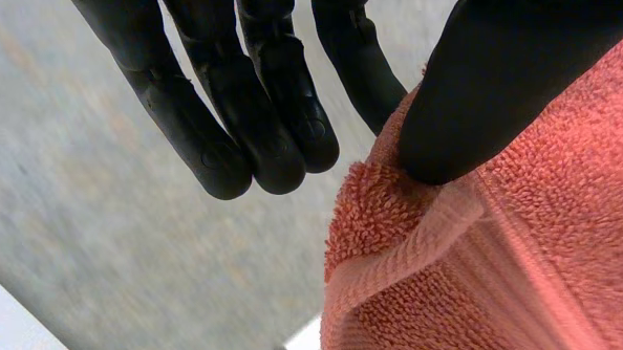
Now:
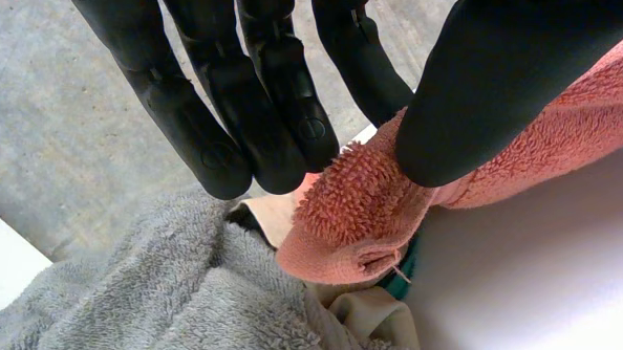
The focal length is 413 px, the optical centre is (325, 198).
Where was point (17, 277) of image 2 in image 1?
out of view
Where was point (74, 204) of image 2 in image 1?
[134, 340]
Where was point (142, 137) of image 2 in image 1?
[193, 287]
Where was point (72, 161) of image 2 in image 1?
[138, 309]
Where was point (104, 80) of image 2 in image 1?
[167, 245]
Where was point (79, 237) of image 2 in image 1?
out of view
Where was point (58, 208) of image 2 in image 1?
[123, 346]
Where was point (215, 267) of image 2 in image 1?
out of view
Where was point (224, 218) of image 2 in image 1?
out of view
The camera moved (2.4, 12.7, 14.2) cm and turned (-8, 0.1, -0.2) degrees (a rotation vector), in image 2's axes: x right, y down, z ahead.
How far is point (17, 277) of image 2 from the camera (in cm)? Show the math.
Same point in image 1: out of view, so can't triangulate
Depth ≈ 49.4 cm
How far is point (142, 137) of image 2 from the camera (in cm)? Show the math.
Same point in image 1: (193, 287)
Lens distortion: small
With the camera's turn undone = (193, 287) rotated by (8, -0.1, 0.2) degrees = (195, 228)
Disparity in y = 228 − 137 = 91 px
Pixels from centre = 228 − 198 = 30 px
Depth = (focal length × move down − pixels from centre × move ahead) ÷ disparity = (413 × 12.7 − 30 × 14.2) ÷ 91 = (5245.1 − 426) ÷ 91 = 4819.1 ÷ 91 = 53.0 cm
